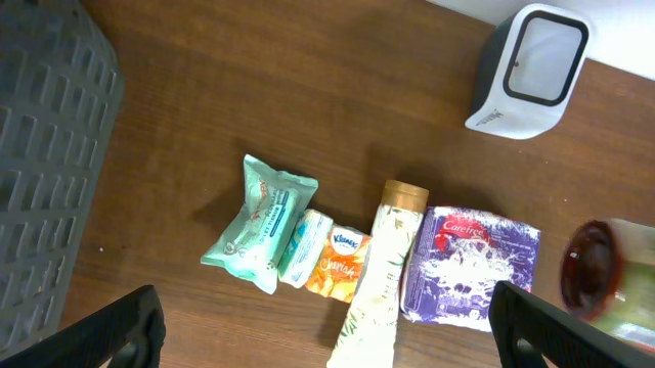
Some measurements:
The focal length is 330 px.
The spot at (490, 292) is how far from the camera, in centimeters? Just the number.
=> 33.4
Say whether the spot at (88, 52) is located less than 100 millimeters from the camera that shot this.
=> No.
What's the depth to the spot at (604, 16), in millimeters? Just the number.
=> 365
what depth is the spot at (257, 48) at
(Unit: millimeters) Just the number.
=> 380
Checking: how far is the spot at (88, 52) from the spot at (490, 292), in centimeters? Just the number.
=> 42.5
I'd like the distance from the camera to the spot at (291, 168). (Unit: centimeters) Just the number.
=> 37.6
